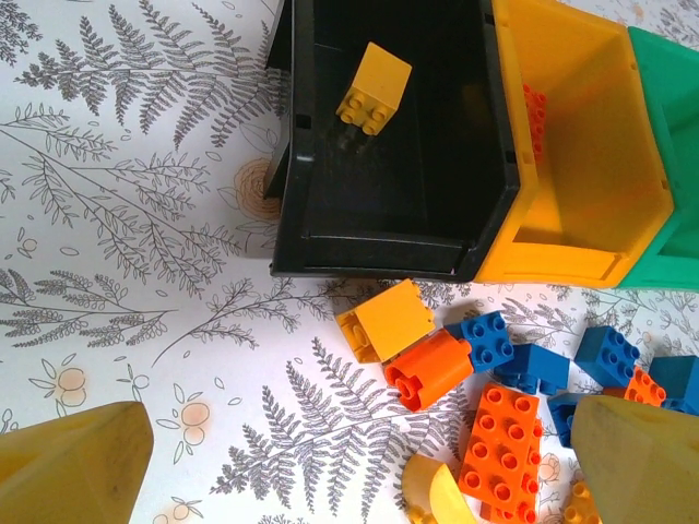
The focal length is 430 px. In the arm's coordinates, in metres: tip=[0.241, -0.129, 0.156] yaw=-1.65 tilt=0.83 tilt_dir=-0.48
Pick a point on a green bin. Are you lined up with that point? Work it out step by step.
Green bin: at (672, 165)
Spot straight below the gripper: (254, 405)
Gap right in the image ≈ 0.245 m
Gap up in the image ≈ 0.143 m
Image right, in the arm's axes = (cos(yaw), sin(yaw)) = (cos(-1.65), sin(-1.65)) = (-0.079, -0.997)
Image up, in the arm's axes = (-sin(yaw), cos(yaw)) = (0.997, -0.079)
Move = gap right × image right + gap up × image up = 0.245 × (-0.079, -0.997) + 0.143 × (0.997, -0.079) = (0.123, -0.256) m
New position = tip + move = (0.241, -0.129) + (0.123, -0.256) = (0.364, -0.385) m
Length of the move = √(0.123² + (-0.256)²) = 0.284 m
Lined up (within 0.02 m)? 0.284 ≥ 0.02, so no
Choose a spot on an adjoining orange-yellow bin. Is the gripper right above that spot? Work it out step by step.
Adjoining orange-yellow bin: at (568, 235)
Spot straight below the gripper: (254, 405)
Gap right in the image ≈ 0.229 m
Gap up in the image ≈ 0.119 m
Image right, in the arm's axes = (cos(yaw), sin(yaw)) = (cos(-1.65), sin(-1.65)) = (-0.079, -0.997)
Image up, in the arm's axes = (-sin(yaw), cos(yaw)) = (0.997, -0.079)
Move = gap right × image right + gap up × image up = 0.229 × (-0.079, -0.997) + 0.119 × (0.997, -0.079) = (0.101, -0.238) m
New position = tip + move = (0.241, -0.129) + (0.101, -0.238) = (0.342, -0.367) m
Length of the move = √(0.101² + (-0.238)²) = 0.259 m
Lined up (within 0.02 m)? 0.259 ≥ 0.02, so no
